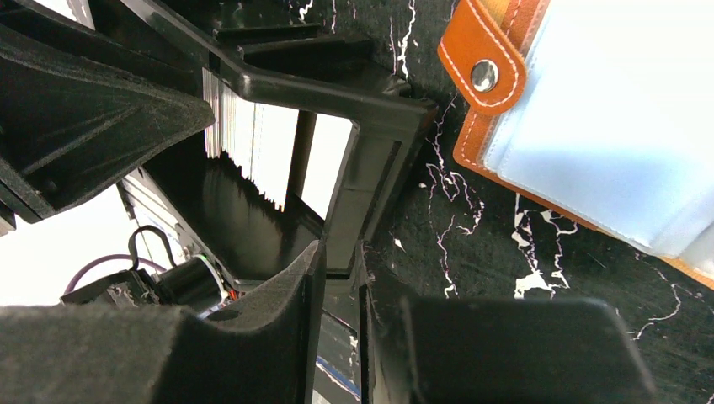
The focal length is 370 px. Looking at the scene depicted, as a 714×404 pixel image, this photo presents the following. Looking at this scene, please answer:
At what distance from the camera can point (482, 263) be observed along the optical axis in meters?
0.175

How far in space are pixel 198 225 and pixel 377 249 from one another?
104 mm

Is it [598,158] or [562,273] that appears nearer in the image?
[598,158]

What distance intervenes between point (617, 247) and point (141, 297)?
38.7 cm

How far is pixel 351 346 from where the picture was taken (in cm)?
29.8

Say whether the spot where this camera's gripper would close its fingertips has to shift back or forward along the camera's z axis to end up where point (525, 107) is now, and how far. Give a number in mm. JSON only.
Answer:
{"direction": "back", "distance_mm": 30}

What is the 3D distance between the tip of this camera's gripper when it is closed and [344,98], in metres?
0.060

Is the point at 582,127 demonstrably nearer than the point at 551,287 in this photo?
Yes

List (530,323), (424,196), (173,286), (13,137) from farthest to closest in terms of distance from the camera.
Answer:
1. (173,286)
2. (424,196)
3. (13,137)
4. (530,323)

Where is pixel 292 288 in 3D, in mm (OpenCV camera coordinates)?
(-17, 21, 93)

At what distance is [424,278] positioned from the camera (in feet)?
0.675

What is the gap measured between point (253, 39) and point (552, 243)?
0.492 ft

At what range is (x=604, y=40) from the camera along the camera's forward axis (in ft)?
0.330

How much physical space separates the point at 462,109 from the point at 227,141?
0.148 metres

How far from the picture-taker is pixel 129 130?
0.157 metres

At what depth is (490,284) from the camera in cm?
17.7

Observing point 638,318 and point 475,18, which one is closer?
point 475,18

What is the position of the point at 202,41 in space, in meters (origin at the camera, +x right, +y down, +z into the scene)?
(-0.052, -0.055, 0.121)

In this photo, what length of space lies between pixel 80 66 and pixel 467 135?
14.6 cm

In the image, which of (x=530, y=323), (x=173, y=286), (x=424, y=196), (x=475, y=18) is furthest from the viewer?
(x=173, y=286)

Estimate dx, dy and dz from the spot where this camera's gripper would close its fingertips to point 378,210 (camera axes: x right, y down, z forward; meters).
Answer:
(0.017, -0.015, 0.016)

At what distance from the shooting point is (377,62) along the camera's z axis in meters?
0.172

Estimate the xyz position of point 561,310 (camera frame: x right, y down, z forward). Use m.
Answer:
(0.019, 0.010, 0.033)

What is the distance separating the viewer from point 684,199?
10.4cm

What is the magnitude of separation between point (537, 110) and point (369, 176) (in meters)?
0.066

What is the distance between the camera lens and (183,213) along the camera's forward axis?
0.206 m

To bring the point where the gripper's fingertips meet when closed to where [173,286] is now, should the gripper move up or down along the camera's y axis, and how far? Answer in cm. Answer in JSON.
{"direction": "down", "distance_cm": 6.7}
